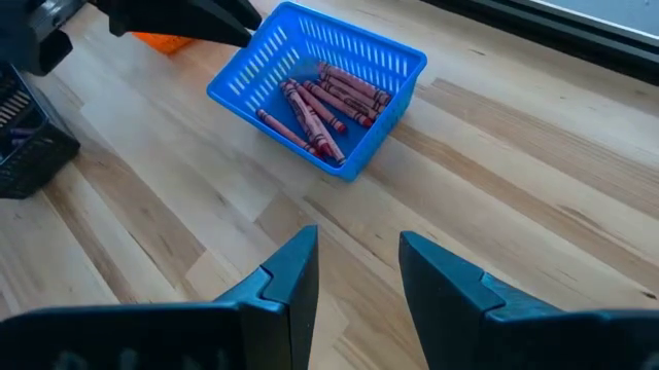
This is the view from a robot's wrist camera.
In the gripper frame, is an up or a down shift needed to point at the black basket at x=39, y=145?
Down.
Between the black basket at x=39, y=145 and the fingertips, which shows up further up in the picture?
The black basket at x=39, y=145.
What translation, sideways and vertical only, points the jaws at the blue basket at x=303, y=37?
43 millimetres left / 76 millimetres up.
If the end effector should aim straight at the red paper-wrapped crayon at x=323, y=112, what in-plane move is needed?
23 millimetres left / 10 millimetres up.
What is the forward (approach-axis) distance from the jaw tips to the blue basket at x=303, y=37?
258 millimetres.
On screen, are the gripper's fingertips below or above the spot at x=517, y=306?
Above.
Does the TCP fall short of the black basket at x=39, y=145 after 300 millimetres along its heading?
No.
